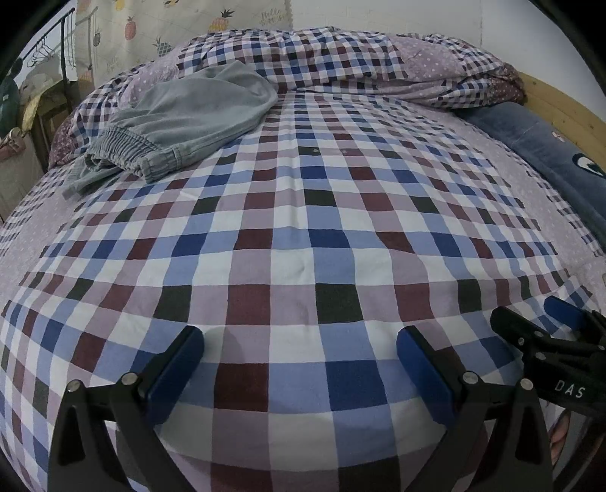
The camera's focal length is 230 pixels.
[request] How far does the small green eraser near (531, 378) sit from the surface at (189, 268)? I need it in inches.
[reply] small green eraser not visible
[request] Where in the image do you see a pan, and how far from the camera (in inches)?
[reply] not in this picture
[request] If I drew a straight line from the surface at (189, 153) to the surface at (150, 221), how long would it be? I need it in inches.
[reply] 5.0 inches
[request] Estimate the distance between the camera and the checked bed sheet near (303, 235). I need it in inches.
[reply] 6.8 inches
